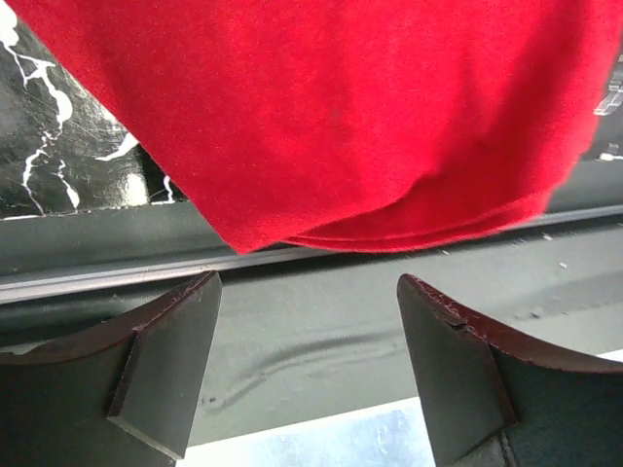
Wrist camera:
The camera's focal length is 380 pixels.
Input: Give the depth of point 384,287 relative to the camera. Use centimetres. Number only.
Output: 19.5
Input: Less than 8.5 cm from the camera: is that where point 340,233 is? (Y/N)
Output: N
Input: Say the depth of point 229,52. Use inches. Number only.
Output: 4.5
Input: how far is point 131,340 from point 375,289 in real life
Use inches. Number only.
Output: 5.3
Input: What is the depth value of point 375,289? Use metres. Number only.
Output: 0.195
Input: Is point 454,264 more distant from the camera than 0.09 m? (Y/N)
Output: Y
